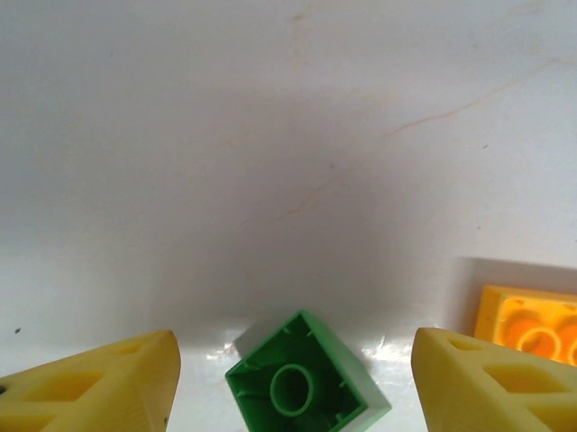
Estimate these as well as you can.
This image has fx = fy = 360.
In this photo, which edge of the orange lego seen at column 524, row 319 faces toward the small green lego seen at column 301, row 382: left or right?
left

Knock the orange lego seen at column 524, row 319 into the small green lego seen at column 301, row 382: which way does the small green lego seen at column 301, row 382 go on camera, right or left?
left

